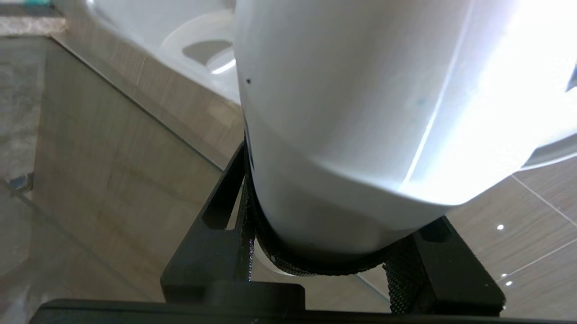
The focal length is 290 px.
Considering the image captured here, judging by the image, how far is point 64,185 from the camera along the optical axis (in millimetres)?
933

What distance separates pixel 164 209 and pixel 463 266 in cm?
86.7

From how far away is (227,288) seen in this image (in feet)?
0.208

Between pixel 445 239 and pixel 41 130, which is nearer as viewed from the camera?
pixel 445 239

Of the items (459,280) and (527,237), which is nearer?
(459,280)

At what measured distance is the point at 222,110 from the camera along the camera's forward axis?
65.0cm

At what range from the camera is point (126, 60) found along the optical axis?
2.187 feet

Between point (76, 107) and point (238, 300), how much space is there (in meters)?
0.925

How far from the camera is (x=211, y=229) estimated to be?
8.1cm

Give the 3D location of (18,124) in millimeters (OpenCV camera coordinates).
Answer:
(-736, -98, 778)

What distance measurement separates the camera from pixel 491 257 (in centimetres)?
58.9

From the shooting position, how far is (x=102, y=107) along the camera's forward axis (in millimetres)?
745

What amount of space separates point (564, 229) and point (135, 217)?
104.5 cm

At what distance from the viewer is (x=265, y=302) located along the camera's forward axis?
0.199 ft

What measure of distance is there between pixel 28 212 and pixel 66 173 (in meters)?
0.301

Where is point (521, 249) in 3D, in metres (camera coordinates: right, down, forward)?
(0.455, 0.174, 0.565)

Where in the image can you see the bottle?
(343, 112)

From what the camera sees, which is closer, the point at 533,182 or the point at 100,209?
the point at 533,182
